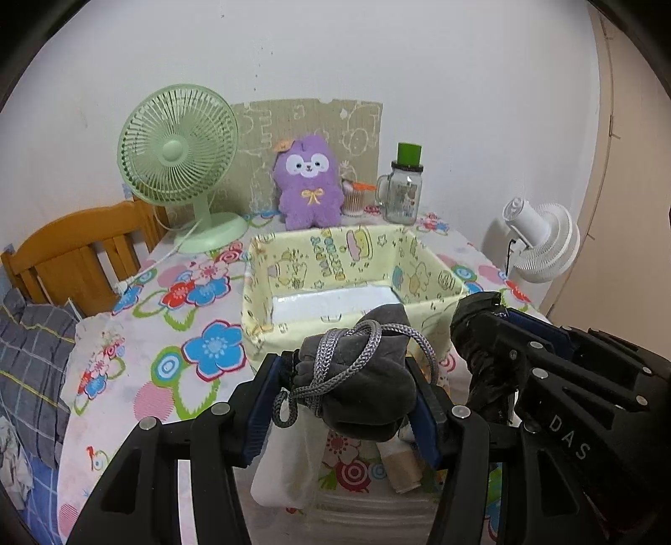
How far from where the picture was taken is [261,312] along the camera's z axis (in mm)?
218

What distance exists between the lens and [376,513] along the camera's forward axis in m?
0.15

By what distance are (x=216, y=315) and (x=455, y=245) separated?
46.4 centimetres

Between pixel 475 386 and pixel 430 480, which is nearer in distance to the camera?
pixel 475 386

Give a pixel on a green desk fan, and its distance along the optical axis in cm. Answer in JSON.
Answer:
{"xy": [180, 159], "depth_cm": 30.3}

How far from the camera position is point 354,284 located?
1.133 feet

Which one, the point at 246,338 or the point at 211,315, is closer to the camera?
the point at 246,338

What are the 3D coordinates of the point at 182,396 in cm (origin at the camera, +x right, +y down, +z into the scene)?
(-16.2, 10.8, 21.8)

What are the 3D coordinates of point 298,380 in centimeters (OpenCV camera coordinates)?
(-1.6, 3.5, 10.1)

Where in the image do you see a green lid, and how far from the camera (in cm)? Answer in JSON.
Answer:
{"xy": [409, 154], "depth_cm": 47.0}

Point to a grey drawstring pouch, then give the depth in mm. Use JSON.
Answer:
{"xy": [360, 377], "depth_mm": 92}

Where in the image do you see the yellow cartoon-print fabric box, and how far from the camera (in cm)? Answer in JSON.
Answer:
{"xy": [423, 268], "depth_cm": 27.4}

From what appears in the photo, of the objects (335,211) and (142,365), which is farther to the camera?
(335,211)

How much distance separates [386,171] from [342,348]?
2.043ft

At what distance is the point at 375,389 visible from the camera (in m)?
0.09

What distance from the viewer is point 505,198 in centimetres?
72.0

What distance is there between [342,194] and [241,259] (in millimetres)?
259

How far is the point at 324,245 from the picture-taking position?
0.998 ft

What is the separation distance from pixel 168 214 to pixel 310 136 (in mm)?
413

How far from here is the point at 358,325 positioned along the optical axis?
110mm

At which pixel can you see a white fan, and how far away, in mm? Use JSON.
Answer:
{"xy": [541, 243], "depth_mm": 600}

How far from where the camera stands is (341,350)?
0.10 meters

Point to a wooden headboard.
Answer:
[75, 255]
